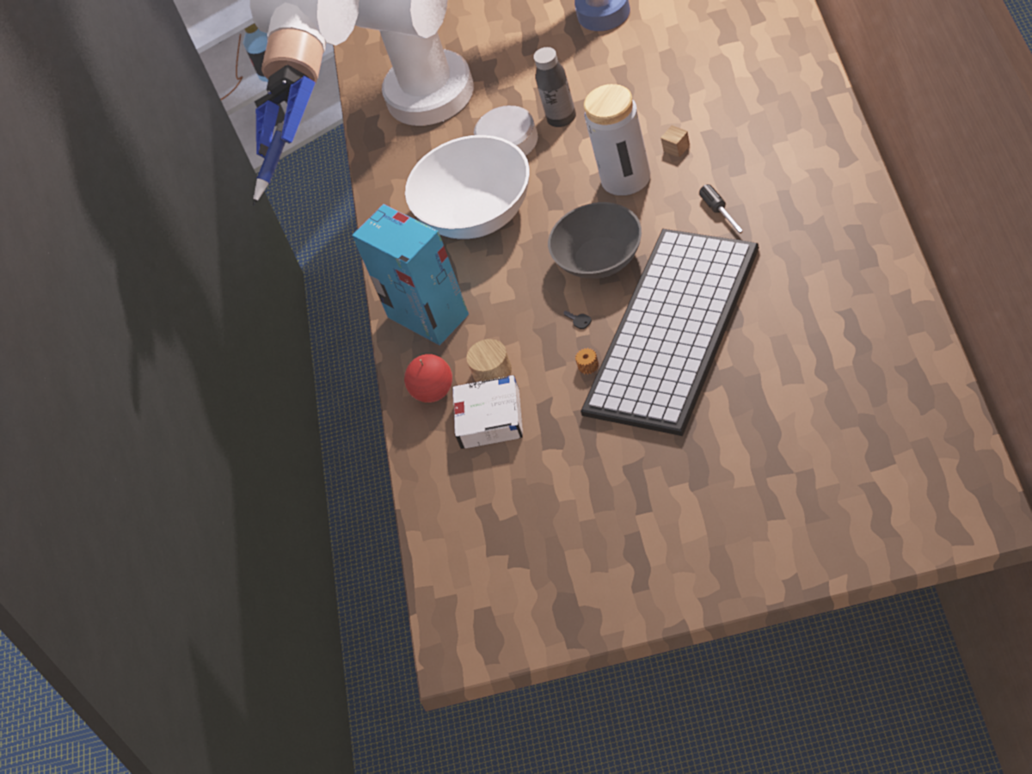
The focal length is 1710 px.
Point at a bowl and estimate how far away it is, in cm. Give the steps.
Location: (595, 240)
Edge pixels: (548, 240), (640, 240)
Size in pixels = 640 - 548 = 92 px
True size ≈ 11.9 cm
Distance = focal length × true size / size in pixels = 1710 × 11.9 / 92 = 221.2 cm
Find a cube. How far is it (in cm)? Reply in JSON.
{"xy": [675, 141], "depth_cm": 229.0}
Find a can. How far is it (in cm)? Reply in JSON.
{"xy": [509, 126], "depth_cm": 236.5}
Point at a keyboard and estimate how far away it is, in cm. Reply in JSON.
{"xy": [671, 332], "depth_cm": 210.6}
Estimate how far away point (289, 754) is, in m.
2.503
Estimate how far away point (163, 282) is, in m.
2.494
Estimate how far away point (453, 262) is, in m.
2.281
